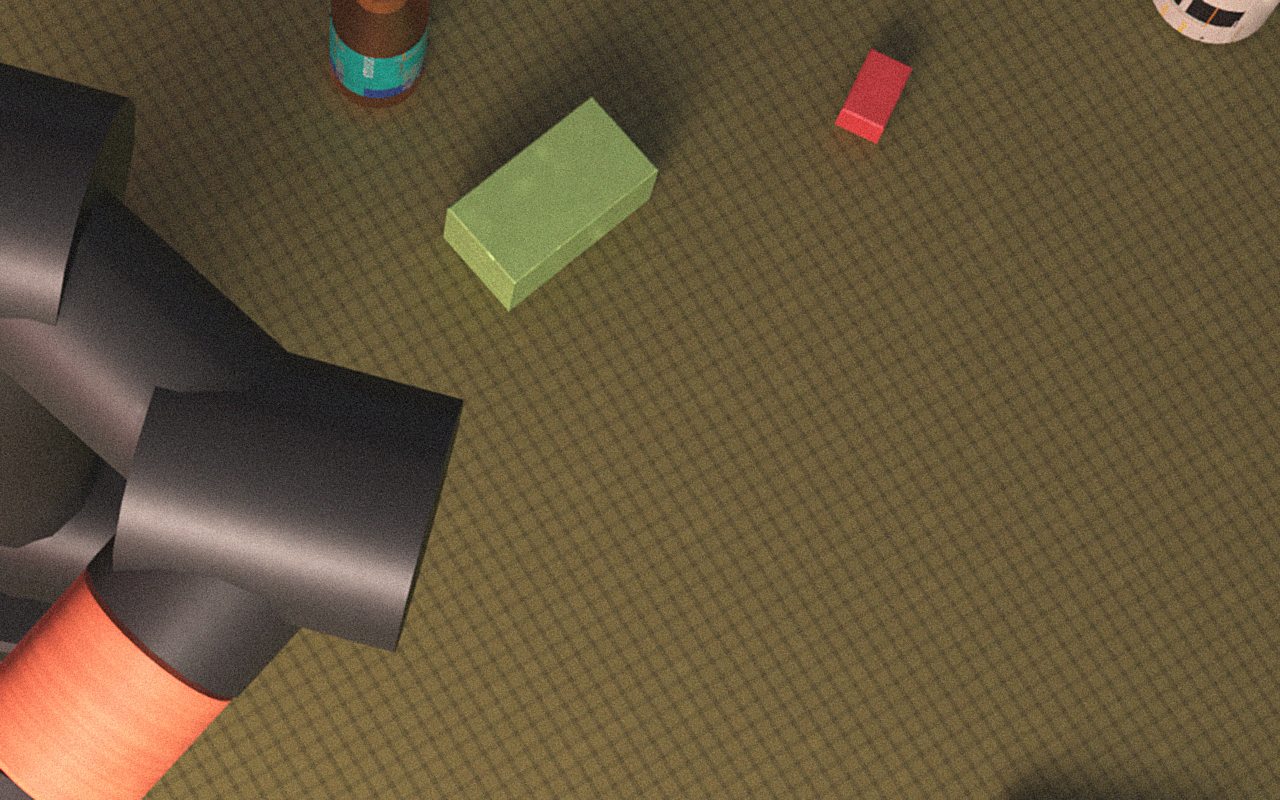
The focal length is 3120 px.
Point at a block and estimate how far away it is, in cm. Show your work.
Position in the image: (549, 203)
Opposite edges: (469, 266), (629, 139)
Apparent span = sqrt((629 - 469)**2 + (266 - 139)**2) = 204 px
Physical span ~ 10.6 cm
Depth = focal length * physical span / apparent span = 3120 * 10.6 / 204 = 162.1 cm
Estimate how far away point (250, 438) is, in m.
1.100
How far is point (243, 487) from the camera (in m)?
1.097
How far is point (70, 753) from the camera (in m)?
1.122
